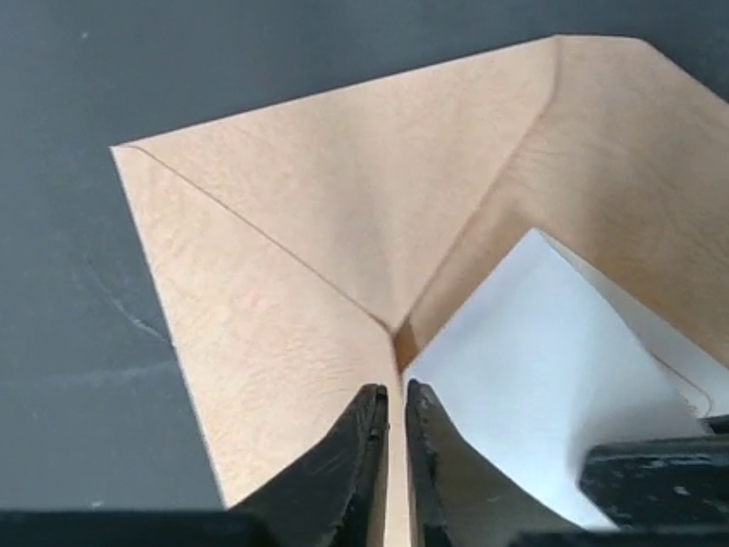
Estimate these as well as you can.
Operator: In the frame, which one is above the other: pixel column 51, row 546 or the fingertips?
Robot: The fingertips appear above pixel column 51, row 546 in the frame.
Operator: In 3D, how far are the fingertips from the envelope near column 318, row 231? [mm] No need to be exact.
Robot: It's 47 mm.
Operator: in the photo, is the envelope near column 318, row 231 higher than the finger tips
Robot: Yes.
